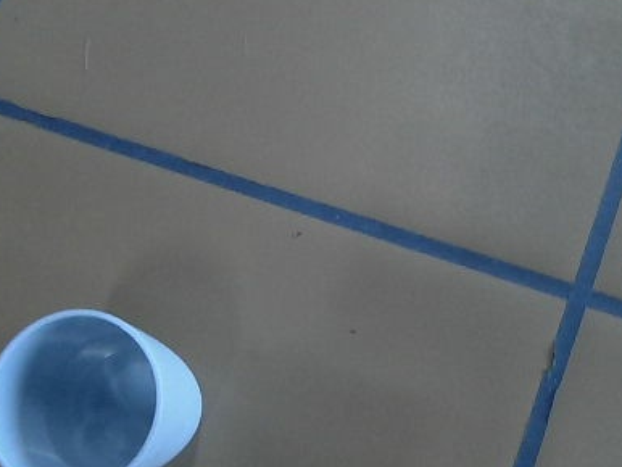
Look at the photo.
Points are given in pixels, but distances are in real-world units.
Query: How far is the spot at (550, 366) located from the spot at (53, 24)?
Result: 36.4cm
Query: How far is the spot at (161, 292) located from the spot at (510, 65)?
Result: 24.0cm
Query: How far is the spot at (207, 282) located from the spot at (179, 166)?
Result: 7.2cm
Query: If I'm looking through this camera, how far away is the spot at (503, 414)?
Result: 38.7cm
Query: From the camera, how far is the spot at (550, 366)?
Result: 39.1cm
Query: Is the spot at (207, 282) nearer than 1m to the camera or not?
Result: yes
